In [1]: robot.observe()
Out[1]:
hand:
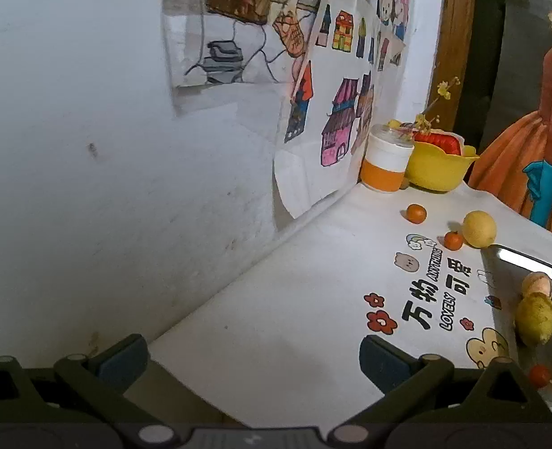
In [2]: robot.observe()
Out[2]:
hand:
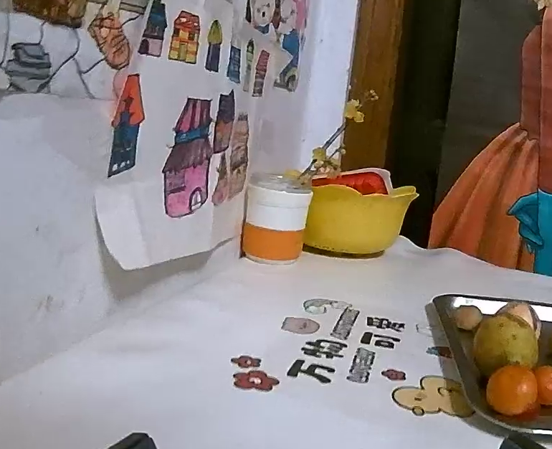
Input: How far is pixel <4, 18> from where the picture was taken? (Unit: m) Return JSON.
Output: {"estimate_m": 0.254}
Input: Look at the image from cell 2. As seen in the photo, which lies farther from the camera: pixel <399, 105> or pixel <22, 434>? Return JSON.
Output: {"estimate": "pixel <399, 105>"}
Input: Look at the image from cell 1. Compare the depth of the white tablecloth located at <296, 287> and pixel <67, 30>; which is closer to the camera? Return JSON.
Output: {"estimate": "pixel <67, 30>"}
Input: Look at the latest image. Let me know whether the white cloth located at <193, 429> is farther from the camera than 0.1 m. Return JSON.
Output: {"estimate": true}
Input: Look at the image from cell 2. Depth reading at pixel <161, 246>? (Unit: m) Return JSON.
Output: {"estimate_m": 0.457}
